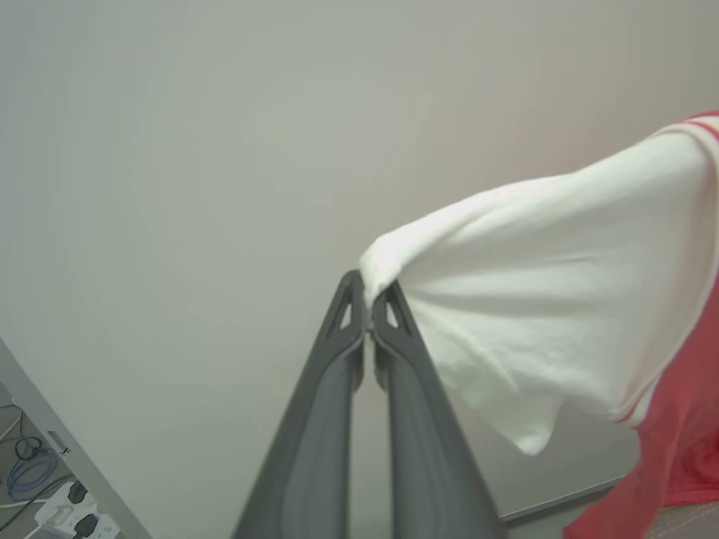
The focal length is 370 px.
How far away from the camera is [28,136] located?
0.23 meters

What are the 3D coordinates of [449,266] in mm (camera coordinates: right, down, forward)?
(29, -1, 119)

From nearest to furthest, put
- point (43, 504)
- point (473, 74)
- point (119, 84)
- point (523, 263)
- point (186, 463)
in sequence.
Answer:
point (523, 263) → point (119, 84) → point (473, 74) → point (186, 463) → point (43, 504)

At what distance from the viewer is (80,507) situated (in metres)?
0.73

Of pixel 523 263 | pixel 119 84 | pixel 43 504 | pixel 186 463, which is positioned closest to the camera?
pixel 523 263

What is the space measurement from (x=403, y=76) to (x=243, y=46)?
0.363ft

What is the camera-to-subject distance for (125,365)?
1.048 feet

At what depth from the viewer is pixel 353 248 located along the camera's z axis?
0.30 meters

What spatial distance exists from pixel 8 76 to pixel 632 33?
445 millimetres

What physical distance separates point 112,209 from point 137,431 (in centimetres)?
22.7

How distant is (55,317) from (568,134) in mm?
444

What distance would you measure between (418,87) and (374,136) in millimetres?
46

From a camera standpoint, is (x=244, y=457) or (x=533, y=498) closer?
(x=244, y=457)

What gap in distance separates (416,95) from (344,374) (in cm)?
24.4

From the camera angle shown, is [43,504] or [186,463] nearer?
[186,463]

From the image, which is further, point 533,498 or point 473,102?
point 533,498

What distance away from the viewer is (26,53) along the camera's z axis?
21.8 centimetres

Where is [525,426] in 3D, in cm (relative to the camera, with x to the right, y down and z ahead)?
(6.5, 6.1, 14.4)

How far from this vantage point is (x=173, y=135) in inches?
9.78

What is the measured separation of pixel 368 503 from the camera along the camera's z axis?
448mm

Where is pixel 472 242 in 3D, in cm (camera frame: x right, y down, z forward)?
(3.7, -0.9, 11.9)

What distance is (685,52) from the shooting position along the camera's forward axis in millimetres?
277

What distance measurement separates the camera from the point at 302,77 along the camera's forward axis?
24.6 centimetres
